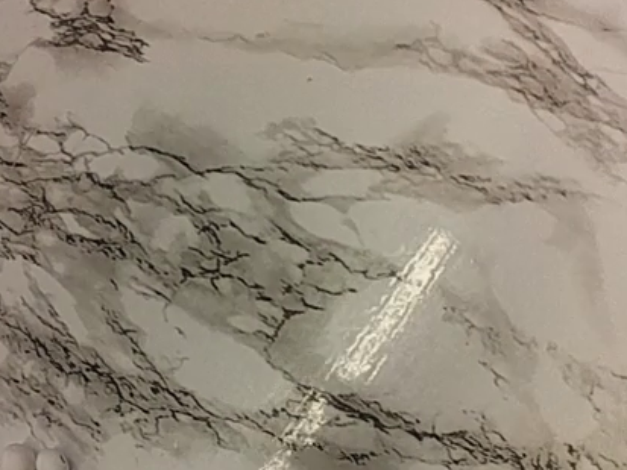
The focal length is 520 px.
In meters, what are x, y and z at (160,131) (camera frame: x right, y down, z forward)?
(-0.064, -0.044, 0.211)

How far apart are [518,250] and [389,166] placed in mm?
58

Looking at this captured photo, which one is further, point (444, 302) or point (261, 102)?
point (261, 102)

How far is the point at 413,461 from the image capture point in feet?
0.538

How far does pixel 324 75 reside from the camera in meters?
0.214

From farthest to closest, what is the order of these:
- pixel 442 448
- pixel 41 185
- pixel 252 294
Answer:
pixel 41 185, pixel 252 294, pixel 442 448

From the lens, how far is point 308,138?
205 mm

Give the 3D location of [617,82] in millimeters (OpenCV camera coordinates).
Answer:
(139, -70, 206)

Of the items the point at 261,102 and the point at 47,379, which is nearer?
the point at 47,379

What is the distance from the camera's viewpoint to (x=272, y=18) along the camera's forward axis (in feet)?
0.742

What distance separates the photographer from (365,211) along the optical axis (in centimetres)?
19.3

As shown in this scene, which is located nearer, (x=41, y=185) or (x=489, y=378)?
(x=489, y=378)

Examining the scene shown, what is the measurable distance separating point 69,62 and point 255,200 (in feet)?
0.412

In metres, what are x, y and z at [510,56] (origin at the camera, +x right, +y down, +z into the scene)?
(0.088, -0.079, 0.212)

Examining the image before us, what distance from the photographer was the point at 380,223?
0.629 feet

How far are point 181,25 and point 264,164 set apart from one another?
0.291 feet

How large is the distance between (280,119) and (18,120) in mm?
129

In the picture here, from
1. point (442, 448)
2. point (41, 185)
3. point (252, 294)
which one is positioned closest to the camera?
point (442, 448)

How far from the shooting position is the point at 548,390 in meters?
0.168

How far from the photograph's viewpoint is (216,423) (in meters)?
0.172

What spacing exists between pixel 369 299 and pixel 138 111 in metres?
0.127

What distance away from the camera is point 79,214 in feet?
0.662

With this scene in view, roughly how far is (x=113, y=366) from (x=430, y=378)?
0.379ft
